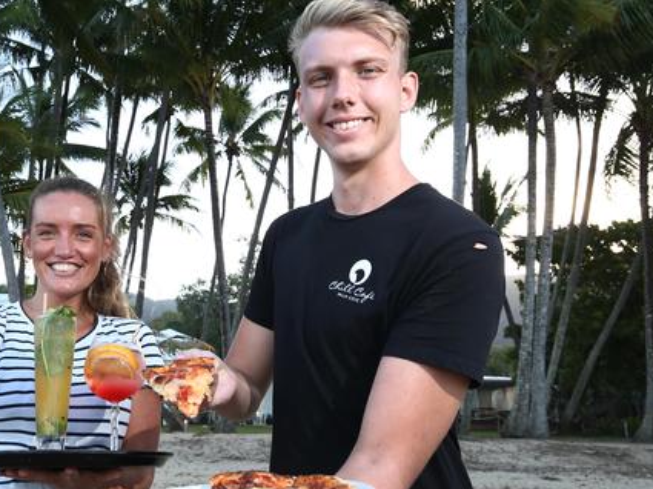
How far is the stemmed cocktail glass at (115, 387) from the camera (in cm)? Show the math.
Opposite edges: (87, 353), (119, 445)
Physical span ~ 23.6 cm
Span in pixels = sqrt((119 - 87)**2 + (445 - 353)**2) = 97 px
Focal length ~ 820 px
Distance = focal length * physical span / span in pixels = 820 * 23.6 / 97 = 199.5 cm
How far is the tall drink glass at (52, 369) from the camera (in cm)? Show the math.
Opposite edges: (55, 308), (55, 449)
Physical span ~ 34.7 cm
Span in pixels = 449 - 308 = 141 px
Distance = focal length * physical span / span in pixels = 820 * 34.7 / 141 = 201.8 cm
